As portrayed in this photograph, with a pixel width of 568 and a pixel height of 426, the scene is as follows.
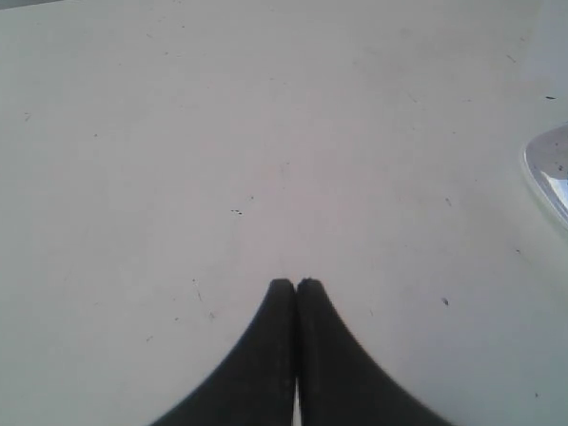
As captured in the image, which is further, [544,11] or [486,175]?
[544,11]

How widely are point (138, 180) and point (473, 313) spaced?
0.237m

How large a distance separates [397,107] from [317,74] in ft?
0.290

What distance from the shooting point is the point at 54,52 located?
1.662ft

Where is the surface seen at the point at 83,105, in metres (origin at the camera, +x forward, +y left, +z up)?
(0.423, 0.181, 0.098)

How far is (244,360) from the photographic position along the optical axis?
0.081m

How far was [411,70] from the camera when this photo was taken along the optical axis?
0.407 meters

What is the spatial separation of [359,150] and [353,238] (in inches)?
3.29

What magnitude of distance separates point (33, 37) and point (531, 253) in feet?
1.835

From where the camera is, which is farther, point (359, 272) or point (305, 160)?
point (305, 160)

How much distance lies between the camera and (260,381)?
0.074 meters

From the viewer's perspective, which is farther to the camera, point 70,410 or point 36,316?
point 36,316

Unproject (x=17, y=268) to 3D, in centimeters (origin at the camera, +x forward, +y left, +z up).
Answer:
(29.3, 16.3, -3.4)

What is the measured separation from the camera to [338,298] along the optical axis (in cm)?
25.4

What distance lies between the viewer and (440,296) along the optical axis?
0.816 feet

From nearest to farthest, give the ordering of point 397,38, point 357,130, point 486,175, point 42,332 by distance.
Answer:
1. point 42,332
2. point 486,175
3. point 357,130
4. point 397,38

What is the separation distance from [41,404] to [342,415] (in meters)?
0.216

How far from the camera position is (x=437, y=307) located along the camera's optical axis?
0.244 metres

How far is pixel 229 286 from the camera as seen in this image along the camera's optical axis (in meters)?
0.267

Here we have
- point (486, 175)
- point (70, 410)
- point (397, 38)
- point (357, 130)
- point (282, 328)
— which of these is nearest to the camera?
point (282, 328)

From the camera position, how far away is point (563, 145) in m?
0.298

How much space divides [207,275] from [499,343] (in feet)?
0.513

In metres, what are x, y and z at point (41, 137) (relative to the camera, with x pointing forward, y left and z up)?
(0.393, 0.202, 0.063)
